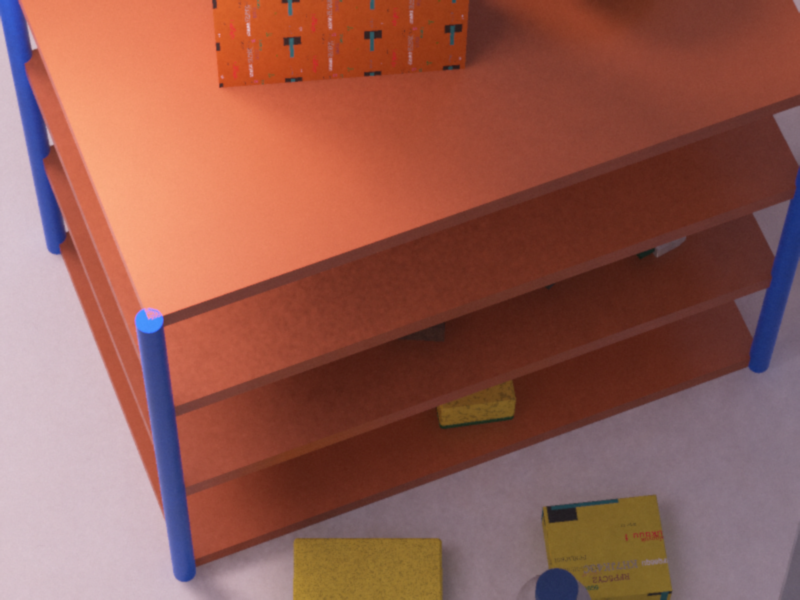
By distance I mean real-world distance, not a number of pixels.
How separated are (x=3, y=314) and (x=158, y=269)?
0.492 meters

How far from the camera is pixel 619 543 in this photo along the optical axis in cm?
230.3

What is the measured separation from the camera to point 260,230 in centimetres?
195.4

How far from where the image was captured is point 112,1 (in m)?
2.026

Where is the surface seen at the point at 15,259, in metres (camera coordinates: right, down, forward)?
(-0.300, -0.032, 2.428)

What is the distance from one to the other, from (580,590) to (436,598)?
0.130 meters

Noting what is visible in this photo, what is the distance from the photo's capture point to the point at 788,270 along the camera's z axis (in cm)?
223.3

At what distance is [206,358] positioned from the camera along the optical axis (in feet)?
6.786

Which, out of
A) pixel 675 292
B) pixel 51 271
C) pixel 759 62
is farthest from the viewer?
pixel 51 271

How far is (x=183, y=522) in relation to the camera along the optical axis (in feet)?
7.252

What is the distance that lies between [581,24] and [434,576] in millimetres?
474

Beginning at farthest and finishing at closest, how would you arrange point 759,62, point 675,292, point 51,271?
1. point 51,271
2. point 675,292
3. point 759,62

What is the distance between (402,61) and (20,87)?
33.9 cm

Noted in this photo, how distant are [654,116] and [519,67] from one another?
0.093 meters

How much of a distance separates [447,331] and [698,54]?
0.326m

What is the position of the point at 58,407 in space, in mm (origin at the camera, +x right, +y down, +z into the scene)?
(-261, 82, 2374)

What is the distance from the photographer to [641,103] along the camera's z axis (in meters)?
1.997

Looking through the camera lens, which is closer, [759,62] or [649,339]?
[759,62]

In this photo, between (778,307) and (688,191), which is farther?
(778,307)

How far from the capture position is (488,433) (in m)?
2.350

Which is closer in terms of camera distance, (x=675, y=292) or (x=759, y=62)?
(x=759, y=62)

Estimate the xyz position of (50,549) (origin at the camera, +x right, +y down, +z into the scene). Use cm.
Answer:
(-26.1, 18.6, 232.3)

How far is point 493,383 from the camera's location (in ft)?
7.310
